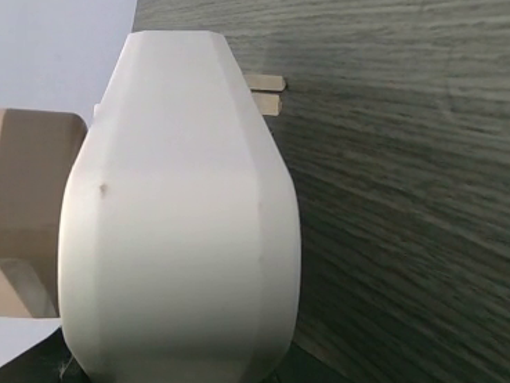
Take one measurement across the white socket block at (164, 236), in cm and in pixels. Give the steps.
True size: about 3.4 cm
Opposite edges: (60, 236), (299, 236)
Apparent size = 299 - 60 = 239 px
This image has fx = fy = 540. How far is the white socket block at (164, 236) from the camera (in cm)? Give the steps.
Distance from the camera = focal length * true size / apparent size = 540 * 3.4 / 239 = 7.7 cm
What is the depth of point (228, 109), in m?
0.094
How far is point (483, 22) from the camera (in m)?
0.103
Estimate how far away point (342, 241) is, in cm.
13.8
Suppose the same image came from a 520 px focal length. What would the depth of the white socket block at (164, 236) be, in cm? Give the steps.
Distance from the camera = focal length * true size / apparent size = 520 * 3.4 / 239 = 7.4 cm
